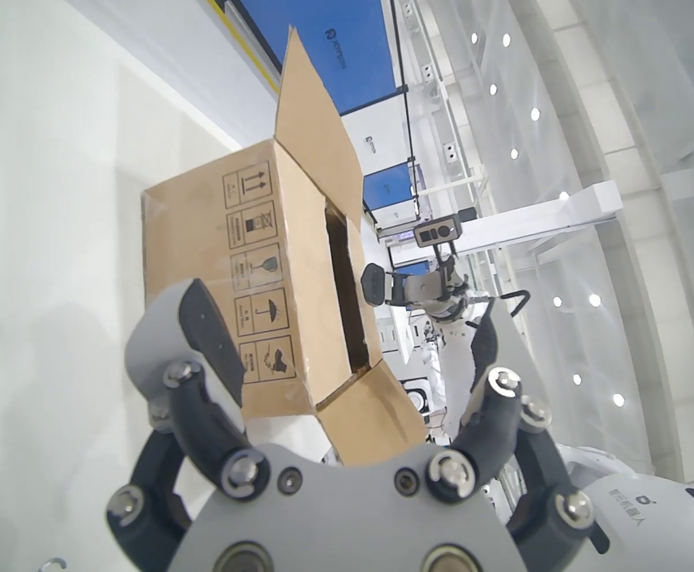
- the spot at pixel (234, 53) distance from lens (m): 1.8
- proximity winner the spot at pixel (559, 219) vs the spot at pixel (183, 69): spot at pixel (183, 69)
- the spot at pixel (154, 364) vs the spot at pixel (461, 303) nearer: spot at pixel (154, 364)
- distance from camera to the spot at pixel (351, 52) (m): 2.2
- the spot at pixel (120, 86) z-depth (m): 0.3
